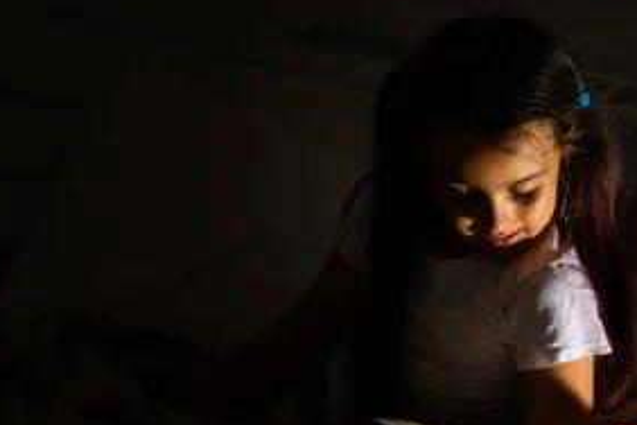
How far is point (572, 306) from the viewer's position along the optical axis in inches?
48.7

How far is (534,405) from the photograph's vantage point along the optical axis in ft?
4.10

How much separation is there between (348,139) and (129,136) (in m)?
0.27

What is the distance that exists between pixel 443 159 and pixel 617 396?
0.90ft

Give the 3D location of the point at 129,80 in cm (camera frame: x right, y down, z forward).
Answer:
(-22, -16, 180)

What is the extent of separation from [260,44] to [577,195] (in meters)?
0.70

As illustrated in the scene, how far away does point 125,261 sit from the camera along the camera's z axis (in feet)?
5.59

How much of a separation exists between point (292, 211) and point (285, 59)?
0.21m

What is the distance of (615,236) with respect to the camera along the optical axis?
1.31 m

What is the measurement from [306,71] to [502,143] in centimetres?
62

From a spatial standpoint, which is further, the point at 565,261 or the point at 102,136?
the point at 102,136

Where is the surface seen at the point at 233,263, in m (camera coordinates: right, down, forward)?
(-0.10, 0.06, 1.69)

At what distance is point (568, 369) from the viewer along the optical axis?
1233 mm

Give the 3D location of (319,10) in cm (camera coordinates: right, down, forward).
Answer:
(0, -25, 188)

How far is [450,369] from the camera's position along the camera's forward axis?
4.41 feet

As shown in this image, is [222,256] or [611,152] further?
[222,256]

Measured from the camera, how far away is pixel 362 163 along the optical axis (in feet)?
5.49

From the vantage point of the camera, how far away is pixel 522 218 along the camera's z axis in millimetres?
1223

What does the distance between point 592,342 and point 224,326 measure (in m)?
0.51

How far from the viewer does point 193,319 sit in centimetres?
164
